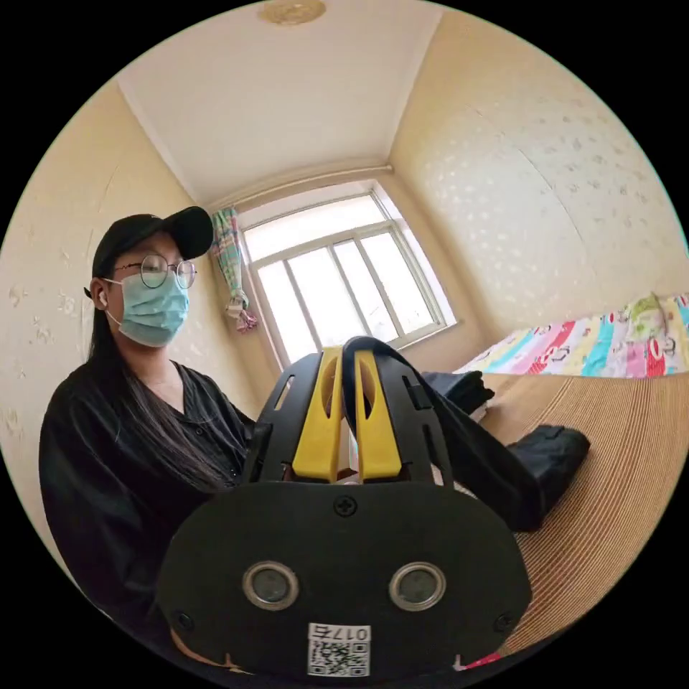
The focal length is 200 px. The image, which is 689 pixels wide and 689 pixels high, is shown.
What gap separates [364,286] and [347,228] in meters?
0.787

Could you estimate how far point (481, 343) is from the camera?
6.274ft

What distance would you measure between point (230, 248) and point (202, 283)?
482 millimetres

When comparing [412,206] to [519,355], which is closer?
[519,355]

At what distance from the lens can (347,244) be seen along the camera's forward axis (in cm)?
215.6

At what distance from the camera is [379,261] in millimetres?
2170

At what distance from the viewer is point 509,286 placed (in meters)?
1.372

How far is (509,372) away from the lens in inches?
35.33

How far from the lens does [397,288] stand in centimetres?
215.2

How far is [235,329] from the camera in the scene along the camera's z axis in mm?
1754

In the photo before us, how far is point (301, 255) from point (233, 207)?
38.59 inches

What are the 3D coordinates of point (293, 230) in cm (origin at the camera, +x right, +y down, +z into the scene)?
(-59.9, -142.7, 211.9)

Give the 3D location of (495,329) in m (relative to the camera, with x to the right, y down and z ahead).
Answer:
(1.583, -0.209, 1.738)

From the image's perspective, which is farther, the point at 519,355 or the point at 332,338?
the point at 332,338

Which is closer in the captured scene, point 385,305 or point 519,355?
point 519,355

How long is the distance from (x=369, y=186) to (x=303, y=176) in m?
0.863

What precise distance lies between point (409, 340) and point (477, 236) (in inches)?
49.59

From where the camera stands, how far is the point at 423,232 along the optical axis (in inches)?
78.65

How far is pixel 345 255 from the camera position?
214.3cm

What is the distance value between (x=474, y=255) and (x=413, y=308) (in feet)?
2.894

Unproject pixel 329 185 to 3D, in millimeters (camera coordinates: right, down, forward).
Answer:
(-175, -1942, 1905)
